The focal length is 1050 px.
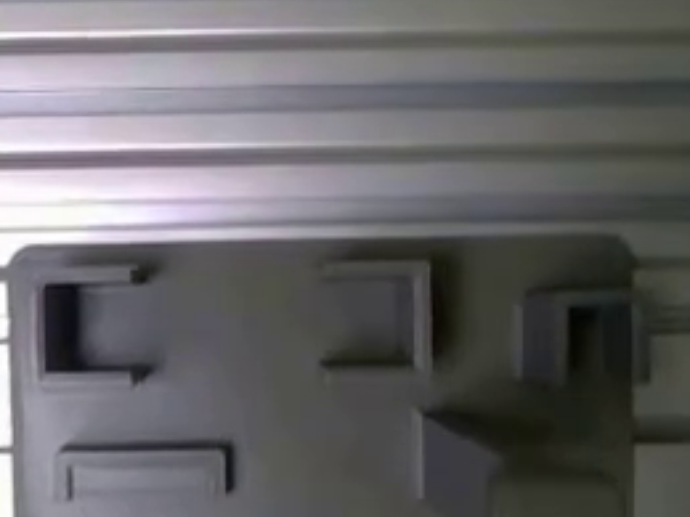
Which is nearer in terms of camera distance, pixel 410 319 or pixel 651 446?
pixel 410 319

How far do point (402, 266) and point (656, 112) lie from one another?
0.118m

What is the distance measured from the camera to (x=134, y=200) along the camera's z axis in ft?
1.197

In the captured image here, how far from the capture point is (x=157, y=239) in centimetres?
36.5

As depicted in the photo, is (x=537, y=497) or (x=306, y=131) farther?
(x=306, y=131)

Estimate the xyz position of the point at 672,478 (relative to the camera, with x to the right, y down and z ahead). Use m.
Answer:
(0.115, 0.079, 0.380)

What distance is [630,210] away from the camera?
1.255 feet

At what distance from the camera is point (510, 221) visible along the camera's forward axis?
1.240 ft

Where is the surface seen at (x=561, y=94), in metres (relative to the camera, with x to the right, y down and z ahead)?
(0.073, -0.056, 0.382)

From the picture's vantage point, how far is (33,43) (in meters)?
0.365

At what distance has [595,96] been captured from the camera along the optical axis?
1.256 ft

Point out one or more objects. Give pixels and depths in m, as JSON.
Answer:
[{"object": "grey holder tray", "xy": [269, 409], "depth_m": 0.359}]

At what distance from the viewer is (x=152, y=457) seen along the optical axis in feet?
1.132

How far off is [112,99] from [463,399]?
160mm

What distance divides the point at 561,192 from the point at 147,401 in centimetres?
16.1

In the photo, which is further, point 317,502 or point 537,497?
point 317,502

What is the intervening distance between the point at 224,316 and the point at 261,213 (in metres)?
0.039

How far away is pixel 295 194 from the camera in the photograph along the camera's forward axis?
37.1 cm
